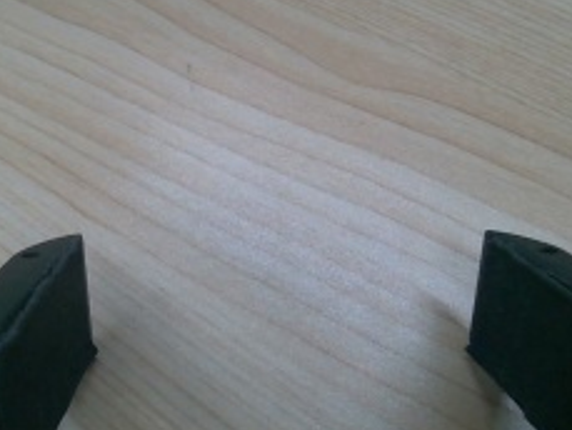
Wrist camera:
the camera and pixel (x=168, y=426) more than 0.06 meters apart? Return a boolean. true
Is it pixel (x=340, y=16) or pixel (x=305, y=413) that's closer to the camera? pixel (x=305, y=413)
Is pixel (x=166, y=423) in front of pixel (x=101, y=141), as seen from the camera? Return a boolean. true
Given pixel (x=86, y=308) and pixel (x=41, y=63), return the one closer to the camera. pixel (x=86, y=308)
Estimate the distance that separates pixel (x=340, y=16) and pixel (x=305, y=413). 0.110 meters
